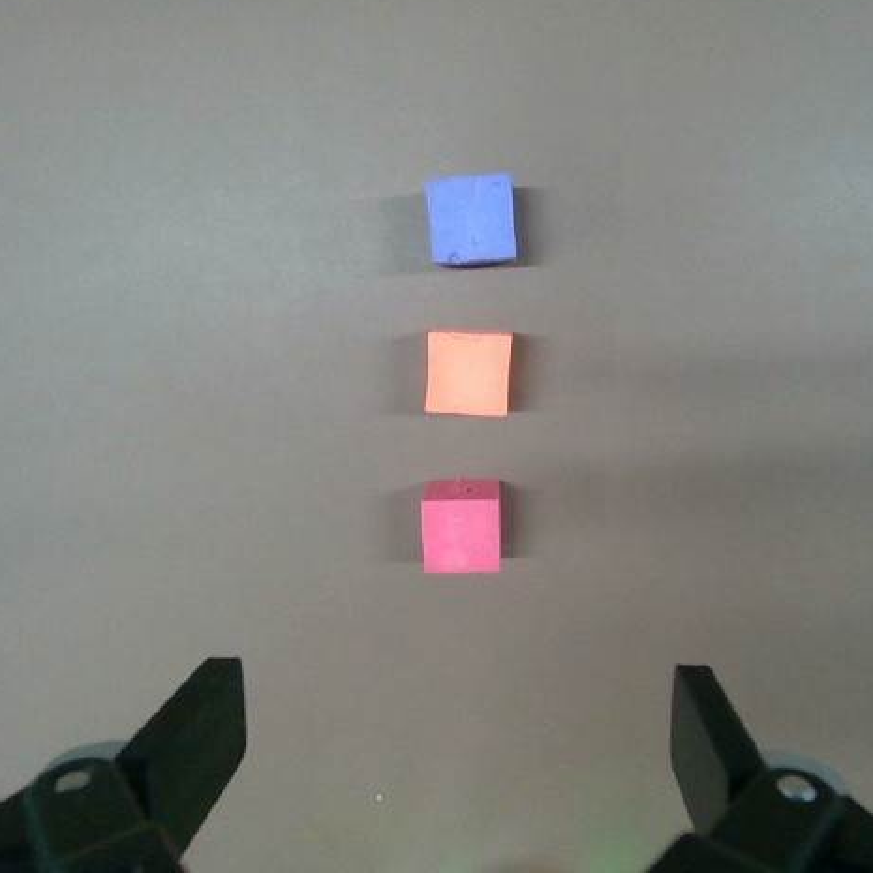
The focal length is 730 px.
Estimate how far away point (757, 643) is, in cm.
64.0
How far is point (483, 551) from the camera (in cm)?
56.6
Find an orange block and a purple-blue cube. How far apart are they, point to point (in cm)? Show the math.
Orange block: pixel (466, 370), depth ≈ 54.3 cm
Purple-blue cube: pixel (472, 218), depth ≈ 52.0 cm
Gap across the image ≈ 10.7 cm
Depth gap = 54.3 − 52.0 = 2.3 cm
Total distance = √(gap across the image² + depth gap²) = √(10.7² + 2.3²) = 10.9 cm
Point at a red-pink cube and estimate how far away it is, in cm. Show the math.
Pixel: (464, 524)
Opposite edges: (461, 479), (461, 573)
Size in the image = 573 − 479 = 94 px
True size ≈ 7.7 cm
Distance from the camera = focal length × true size / size in the image = 730 × 7.7 / 94 = 59.8 cm
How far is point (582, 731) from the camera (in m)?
0.657
